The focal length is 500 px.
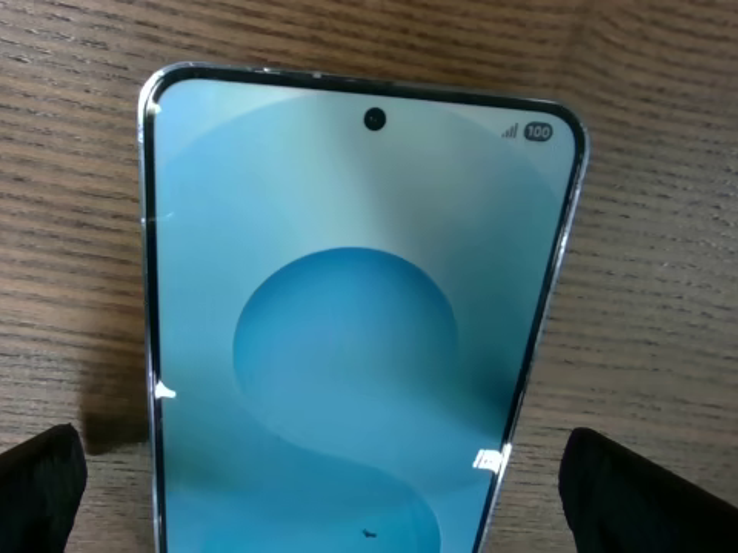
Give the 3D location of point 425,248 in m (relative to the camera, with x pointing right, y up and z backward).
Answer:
(0.010, 0.005, -0.091)

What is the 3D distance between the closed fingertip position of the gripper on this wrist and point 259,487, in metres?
0.02

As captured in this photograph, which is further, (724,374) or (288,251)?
(724,374)

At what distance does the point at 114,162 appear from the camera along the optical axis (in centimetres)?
8.0

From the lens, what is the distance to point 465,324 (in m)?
0.10

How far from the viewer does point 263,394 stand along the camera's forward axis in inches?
3.77

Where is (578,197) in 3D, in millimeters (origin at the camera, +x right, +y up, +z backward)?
(39, 15, -96)

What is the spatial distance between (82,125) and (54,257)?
24 mm

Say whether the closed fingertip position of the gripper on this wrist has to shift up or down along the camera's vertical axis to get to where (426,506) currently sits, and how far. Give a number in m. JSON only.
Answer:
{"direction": "down", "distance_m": 0.018}

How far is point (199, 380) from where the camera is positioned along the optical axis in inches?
3.65

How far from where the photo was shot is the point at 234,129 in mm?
78

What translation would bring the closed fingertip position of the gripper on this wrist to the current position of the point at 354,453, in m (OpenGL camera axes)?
(0.005, -0.003, -0.010)

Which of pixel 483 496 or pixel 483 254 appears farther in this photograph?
pixel 483 496

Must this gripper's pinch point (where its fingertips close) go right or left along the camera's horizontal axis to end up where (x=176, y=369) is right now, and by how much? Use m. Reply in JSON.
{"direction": "left", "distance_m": 0.028}

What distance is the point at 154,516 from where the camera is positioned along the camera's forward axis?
0.343 ft

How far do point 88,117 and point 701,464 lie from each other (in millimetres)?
152

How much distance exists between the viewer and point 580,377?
11.0 cm

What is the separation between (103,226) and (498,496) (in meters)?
0.10

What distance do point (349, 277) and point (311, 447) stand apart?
0.04m

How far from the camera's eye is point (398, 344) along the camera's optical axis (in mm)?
97

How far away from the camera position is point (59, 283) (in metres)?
0.09

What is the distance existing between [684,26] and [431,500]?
0.340ft

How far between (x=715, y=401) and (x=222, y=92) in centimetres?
12.4

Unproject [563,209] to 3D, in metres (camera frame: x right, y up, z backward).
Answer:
(0.035, 0.012, -0.092)

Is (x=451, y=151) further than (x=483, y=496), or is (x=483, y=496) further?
(x=483, y=496)
